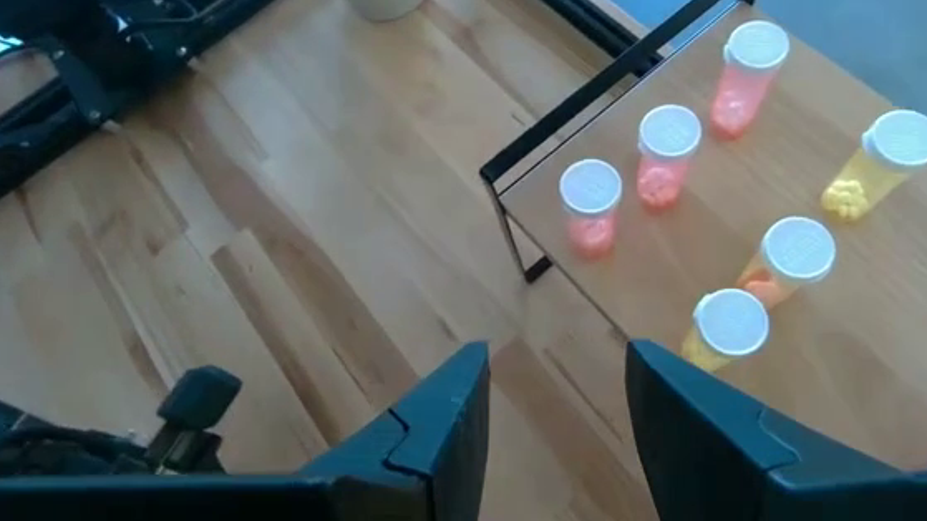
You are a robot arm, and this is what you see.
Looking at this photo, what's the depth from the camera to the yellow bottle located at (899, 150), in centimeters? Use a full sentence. The z-distance from the camera to the yellow bottle located at (899, 150) is 22.1 centimeters.
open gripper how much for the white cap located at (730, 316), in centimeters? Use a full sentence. In reality, the white cap located at (730, 316) is 2.7 centimeters wide.
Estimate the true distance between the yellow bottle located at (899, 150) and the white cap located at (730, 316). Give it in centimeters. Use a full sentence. Between the yellow bottle located at (899, 150) and the white cap located at (730, 316), the distance is 10.3 centimeters.
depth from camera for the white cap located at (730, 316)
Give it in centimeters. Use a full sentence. Seen from the camera, the white cap located at (730, 316) lies at a depth of 20.9 centimeters.
